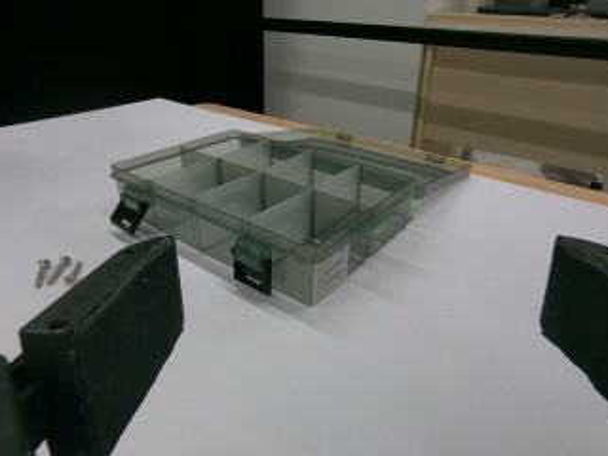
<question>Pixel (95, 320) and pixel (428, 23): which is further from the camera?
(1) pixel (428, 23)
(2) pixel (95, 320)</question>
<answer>(1) pixel (428, 23)</answer>
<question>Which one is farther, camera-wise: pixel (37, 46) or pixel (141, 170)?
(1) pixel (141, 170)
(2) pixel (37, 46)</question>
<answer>(2) pixel (37, 46)</answer>
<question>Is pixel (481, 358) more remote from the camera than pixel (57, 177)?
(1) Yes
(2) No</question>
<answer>(2) No</answer>
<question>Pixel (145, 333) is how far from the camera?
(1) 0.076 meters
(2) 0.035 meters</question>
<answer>(1) 0.076 meters</answer>
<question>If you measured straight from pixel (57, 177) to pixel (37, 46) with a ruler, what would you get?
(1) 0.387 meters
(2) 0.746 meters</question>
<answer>(2) 0.746 meters</answer>
